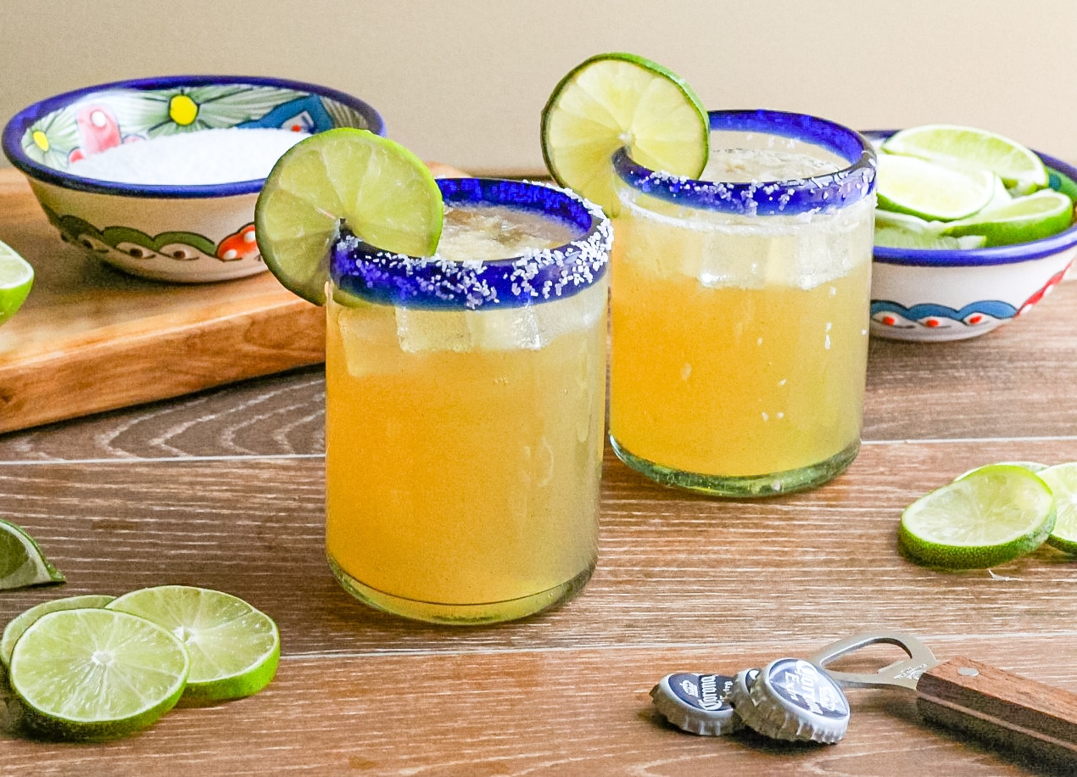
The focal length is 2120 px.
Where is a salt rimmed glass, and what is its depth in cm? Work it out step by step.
Pixel: (467, 415)
Endpoints: (442, 622), (499, 182)
Size in pixels = sqrt((499 - 442)**2 + (622 - 182)**2) = 444 px
True size ~ 12.4 cm
Distance = focal length * true size / size in pixels = 2120 * 12.4 / 444 = 59.2 cm
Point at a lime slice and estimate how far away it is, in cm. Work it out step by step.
Pixel: (345, 198)
Endpoints: (256, 233), (431, 175)
Size in pixels = sqrt((431 - 256)**2 + (233 - 175)**2) = 184 px
True size ~ 5.0 cm
Distance = focal length * true size / size in pixels = 2120 * 5.0 / 184 = 57.6 cm
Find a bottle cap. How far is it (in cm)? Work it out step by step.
Pixel: (790, 701)
Endpoints: (733, 686), (848, 716)
Size in pixels = sqrt((848 - 733)**2 + (716 - 686)**2) = 119 px
True size ~ 3.1 cm
Distance = focal length * true size / size in pixels = 2120 * 3.1 / 119 = 55.2 cm
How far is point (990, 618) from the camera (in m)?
0.62
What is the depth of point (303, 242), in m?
0.59
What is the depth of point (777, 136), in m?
0.70
